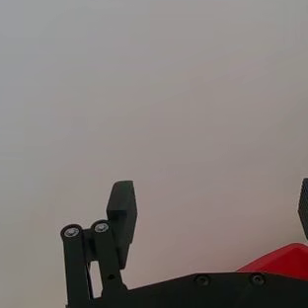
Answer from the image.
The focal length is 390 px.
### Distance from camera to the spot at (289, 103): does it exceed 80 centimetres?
no

